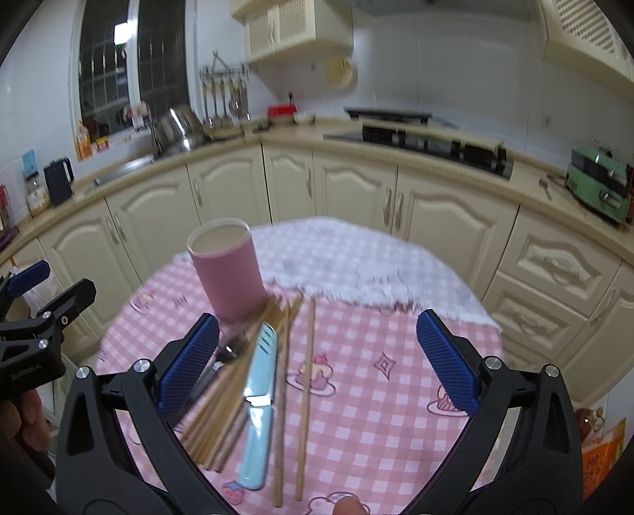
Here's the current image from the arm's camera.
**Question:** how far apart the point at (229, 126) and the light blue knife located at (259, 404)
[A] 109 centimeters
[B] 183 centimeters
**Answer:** [B]

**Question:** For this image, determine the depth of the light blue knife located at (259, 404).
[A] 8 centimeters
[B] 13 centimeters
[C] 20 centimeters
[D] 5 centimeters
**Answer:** [C]

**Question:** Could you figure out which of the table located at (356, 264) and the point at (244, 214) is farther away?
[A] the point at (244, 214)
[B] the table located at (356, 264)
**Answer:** [A]

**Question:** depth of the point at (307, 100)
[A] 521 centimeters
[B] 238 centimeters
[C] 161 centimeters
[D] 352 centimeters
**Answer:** [C]

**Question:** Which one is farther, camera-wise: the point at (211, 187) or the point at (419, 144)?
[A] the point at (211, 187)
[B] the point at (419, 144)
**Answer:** [A]

